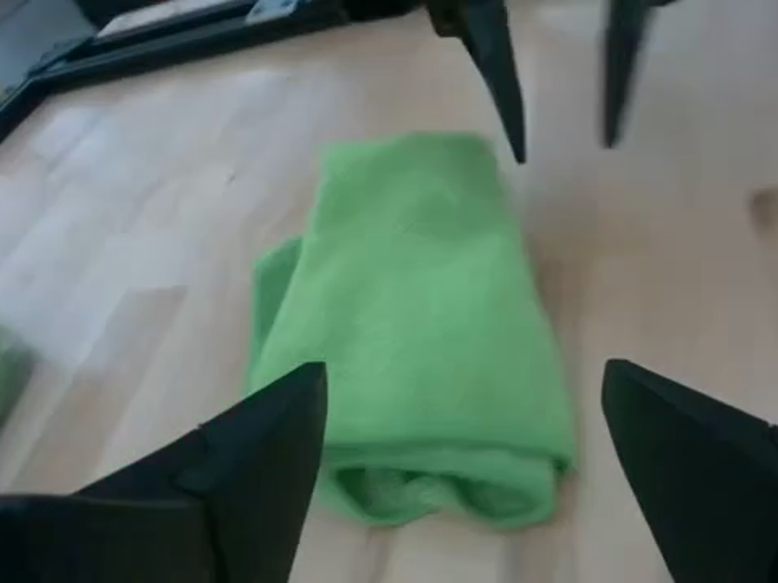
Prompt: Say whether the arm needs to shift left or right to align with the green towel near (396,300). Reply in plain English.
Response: Left, as far as I can tell.

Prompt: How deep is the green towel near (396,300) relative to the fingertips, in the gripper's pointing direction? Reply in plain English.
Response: 90 millimetres.

